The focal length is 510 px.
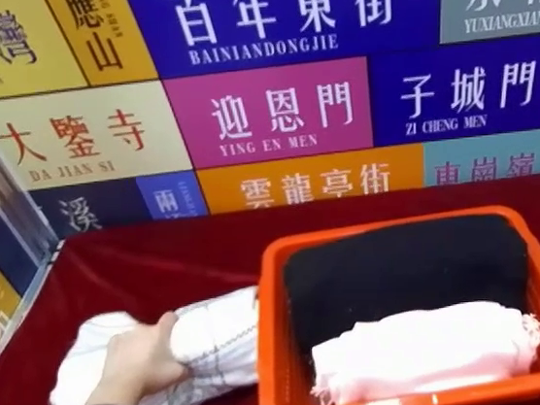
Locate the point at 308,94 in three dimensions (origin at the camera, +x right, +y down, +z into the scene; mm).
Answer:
(62, -169, 804)

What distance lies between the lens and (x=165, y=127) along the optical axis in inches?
33.78

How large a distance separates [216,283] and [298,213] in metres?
0.191

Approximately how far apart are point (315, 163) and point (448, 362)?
0.476 meters

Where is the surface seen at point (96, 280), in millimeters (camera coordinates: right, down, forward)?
(-267, 124, 873)

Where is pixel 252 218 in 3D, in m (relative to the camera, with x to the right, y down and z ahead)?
(-0.028, 0.028, 0.922)

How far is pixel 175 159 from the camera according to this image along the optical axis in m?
0.898

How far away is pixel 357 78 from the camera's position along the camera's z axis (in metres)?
0.778

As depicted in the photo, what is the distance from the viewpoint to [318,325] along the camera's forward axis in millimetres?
566

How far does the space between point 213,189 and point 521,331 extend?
23.13 inches

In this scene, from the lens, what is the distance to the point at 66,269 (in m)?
0.910

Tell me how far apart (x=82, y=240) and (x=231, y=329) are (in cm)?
43.5

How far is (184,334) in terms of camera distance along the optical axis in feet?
2.054

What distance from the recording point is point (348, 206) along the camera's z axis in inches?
35.08

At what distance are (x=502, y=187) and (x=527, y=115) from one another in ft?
0.433

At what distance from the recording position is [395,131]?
2.730 ft

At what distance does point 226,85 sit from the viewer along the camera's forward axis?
80.7 centimetres
